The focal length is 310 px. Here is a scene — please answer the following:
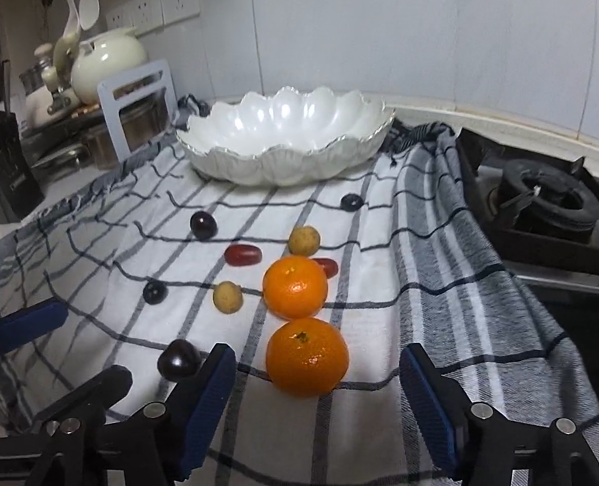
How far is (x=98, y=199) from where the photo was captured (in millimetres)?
404

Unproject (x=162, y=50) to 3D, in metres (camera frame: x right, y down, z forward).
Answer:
(-0.285, -0.398, 0.512)

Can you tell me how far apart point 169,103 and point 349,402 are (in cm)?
60.6

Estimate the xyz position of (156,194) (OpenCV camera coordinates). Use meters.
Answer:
(-0.190, -0.066, 0.382)

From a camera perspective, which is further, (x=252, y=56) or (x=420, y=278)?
(x=252, y=56)

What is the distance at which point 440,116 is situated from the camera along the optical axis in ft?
1.48

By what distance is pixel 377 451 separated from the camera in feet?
0.43

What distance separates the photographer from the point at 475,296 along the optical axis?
0.19 meters

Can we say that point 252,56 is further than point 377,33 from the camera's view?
Yes

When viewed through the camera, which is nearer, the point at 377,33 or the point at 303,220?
the point at 303,220

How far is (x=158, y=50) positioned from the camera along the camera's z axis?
0.51m

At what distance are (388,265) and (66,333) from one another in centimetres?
28.7

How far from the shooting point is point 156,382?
0.592 feet

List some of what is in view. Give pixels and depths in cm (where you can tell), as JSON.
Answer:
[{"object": "knife block", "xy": [3, 172]}, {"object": "gas stove", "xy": [547, 205], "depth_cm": 21.2}, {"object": "cream pot", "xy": [107, 53], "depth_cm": 39.7}, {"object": "white scalloped bowl", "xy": [283, 170], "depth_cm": 30.4}, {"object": "dark cherry", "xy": [179, 360], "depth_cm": 17.5}]

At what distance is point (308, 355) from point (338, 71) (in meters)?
0.47

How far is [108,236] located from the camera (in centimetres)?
32.7

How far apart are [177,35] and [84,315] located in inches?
21.29

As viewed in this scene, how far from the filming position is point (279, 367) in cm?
15.8
